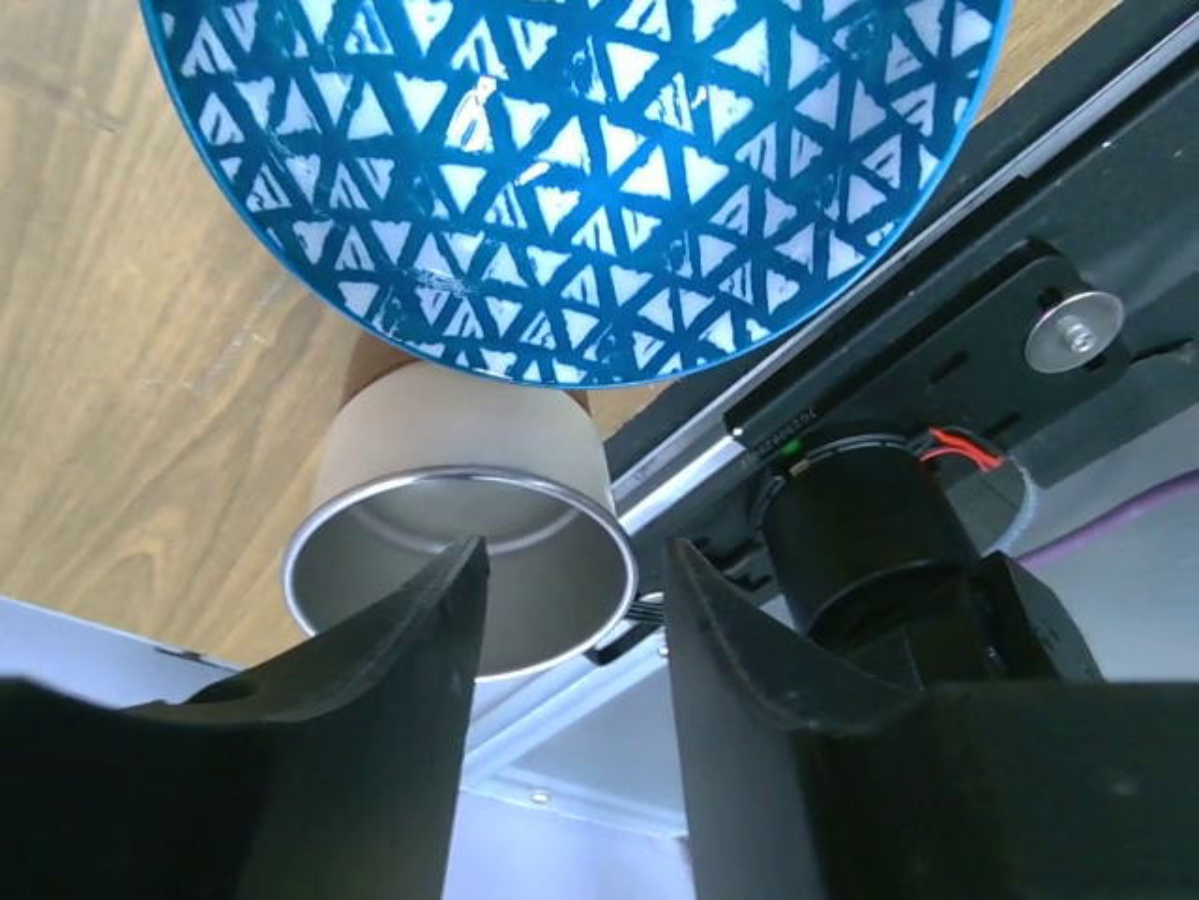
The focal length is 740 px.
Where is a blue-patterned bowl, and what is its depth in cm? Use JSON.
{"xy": [544, 192], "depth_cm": 15.4}
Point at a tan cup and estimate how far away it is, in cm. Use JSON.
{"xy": [439, 454], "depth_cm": 14.2}
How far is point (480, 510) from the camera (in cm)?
21.1
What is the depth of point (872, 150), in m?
0.125
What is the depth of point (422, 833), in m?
0.091
